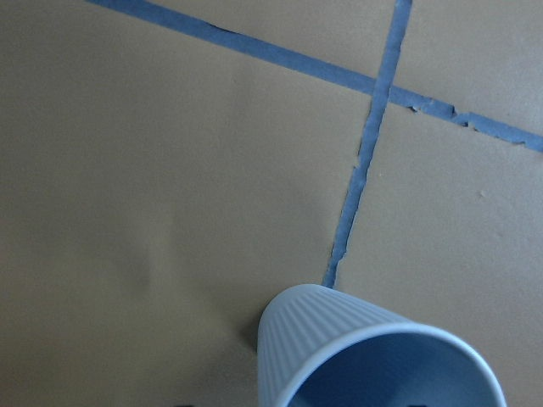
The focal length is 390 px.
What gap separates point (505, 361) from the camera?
250mm

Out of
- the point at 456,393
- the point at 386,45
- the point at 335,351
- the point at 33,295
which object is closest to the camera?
the point at 335,351

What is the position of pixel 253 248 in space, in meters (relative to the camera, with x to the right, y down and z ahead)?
(-0.010, 0.024, 0.219)

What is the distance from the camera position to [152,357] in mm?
212

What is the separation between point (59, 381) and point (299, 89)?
0.659 ft

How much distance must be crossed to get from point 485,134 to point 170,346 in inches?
8.74

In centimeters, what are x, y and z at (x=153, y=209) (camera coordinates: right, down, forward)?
(-6.3, 0.2, 20.9)

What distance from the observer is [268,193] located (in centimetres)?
21.9

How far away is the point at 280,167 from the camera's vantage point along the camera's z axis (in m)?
0.22

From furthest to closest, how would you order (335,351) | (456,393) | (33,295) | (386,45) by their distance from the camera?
(386,45) > (33,295) > (456,393) > (335,351)

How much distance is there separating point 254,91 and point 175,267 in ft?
0.34

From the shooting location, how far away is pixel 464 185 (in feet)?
0.79

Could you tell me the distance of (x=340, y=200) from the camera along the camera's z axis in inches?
8.92

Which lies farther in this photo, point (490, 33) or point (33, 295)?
point (490, 33)

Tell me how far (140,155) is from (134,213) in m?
0.03

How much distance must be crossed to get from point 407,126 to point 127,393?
0.22 meters

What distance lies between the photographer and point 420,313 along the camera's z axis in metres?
0.24

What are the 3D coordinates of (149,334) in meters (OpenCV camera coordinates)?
(-0.065, 0.069, 0.211)

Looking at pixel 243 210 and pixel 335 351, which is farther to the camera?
pixel 243 210

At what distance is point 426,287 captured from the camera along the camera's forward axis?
0.781ft

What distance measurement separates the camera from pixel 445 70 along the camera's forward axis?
0.23m

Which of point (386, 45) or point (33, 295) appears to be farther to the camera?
point (386, 45)

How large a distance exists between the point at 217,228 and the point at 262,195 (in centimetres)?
3.1
